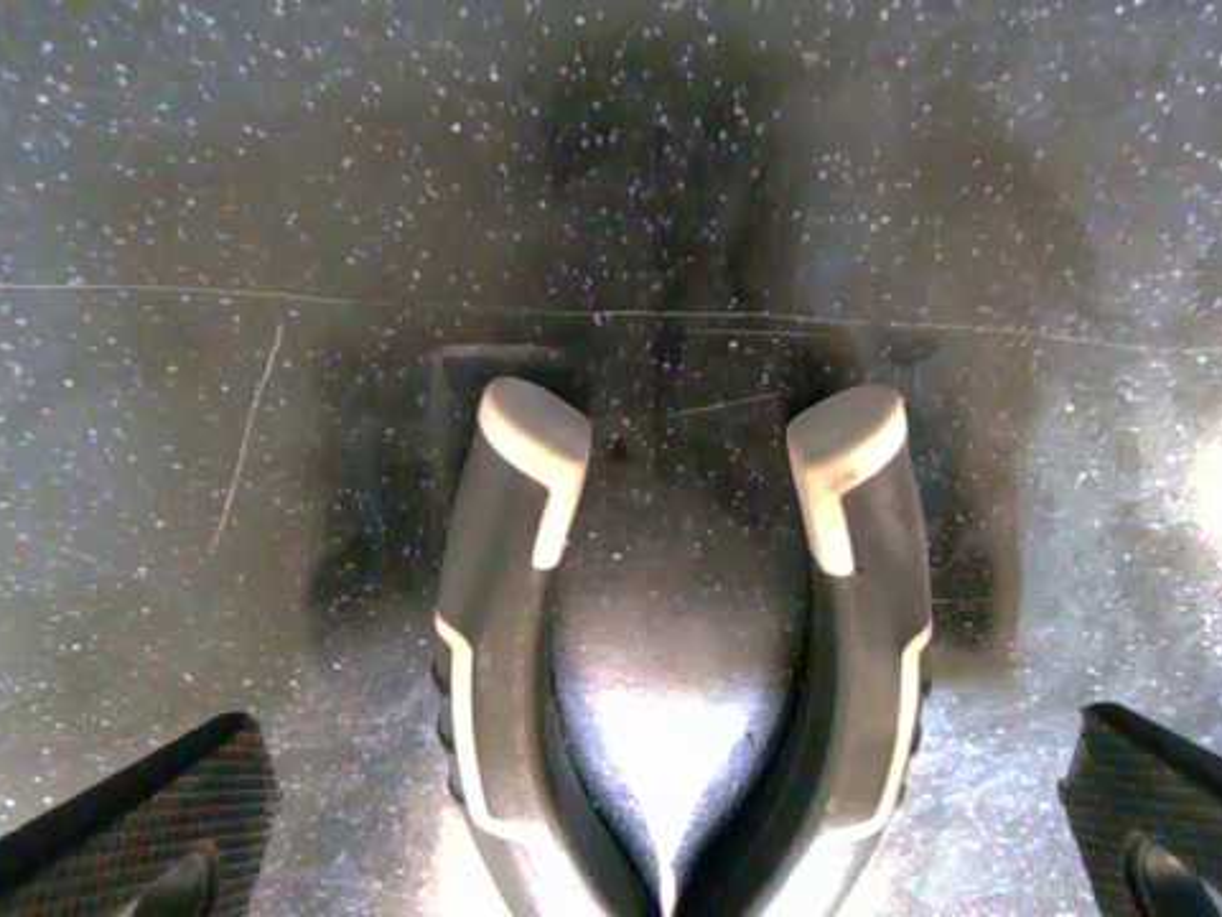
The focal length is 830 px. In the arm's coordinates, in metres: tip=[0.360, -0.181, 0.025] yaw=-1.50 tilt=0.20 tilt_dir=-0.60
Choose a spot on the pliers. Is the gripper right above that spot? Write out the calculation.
Pliers: pixel (782, 862)
Where the gripper would land: (645, 698)
Error right in the image ~ 0.017 m
Error up in the image ~ -0.016 m
Image right, in the arm's axes = (cos(yaw), sin(yaw)) = (cos(-1.50), sin(-1.50)) = (0.071, -0.997)
Image up, in the arm's axes = (-sin(yaw), cos(yaw)) = (0.997, 0.071)
Move = error right * image right + error up * image up = 0.017 * (0.071, -0.997) + (-0.016) * (0.997, 0.071) = (-0.015, -0.018) m
New position = tip + move = (0.360, -0.181) + (-0.015, -0.018) = (0.345, -0.199) m
Length of the move = sqrt((-0.015)**2 + (-0.018)**2) = 0.023 m
Lined up (within 0.02 m)? 0.023 >= 0.02, so no
